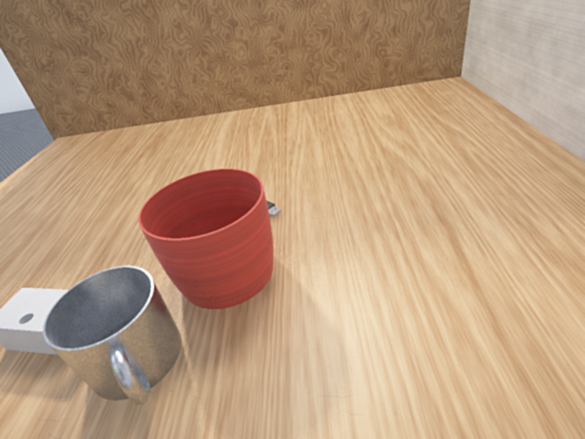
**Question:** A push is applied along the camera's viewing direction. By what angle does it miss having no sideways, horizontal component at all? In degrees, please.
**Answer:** 54

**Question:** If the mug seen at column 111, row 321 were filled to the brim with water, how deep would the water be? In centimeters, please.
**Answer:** 6

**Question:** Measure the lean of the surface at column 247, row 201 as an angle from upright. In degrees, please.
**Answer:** 3

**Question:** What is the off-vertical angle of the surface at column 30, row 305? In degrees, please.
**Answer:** 90

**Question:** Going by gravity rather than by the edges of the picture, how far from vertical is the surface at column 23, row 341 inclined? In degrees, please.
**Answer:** 0

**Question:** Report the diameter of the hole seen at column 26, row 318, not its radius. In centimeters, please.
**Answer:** 1

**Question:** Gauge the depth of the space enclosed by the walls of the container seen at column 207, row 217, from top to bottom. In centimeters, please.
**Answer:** 8

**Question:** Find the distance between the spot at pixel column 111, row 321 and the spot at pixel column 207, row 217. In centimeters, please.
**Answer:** 13

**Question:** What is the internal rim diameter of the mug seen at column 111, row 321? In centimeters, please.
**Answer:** 7

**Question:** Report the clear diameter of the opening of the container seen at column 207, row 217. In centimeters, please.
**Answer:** 10

